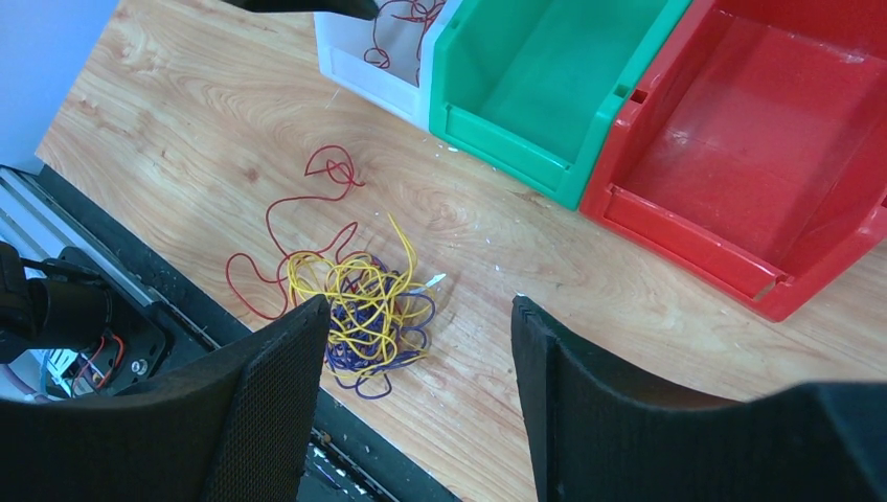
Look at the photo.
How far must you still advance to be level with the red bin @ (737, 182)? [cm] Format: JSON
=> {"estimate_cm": 12.8}
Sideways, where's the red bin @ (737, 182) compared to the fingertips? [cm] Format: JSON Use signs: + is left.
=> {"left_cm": -18.9}
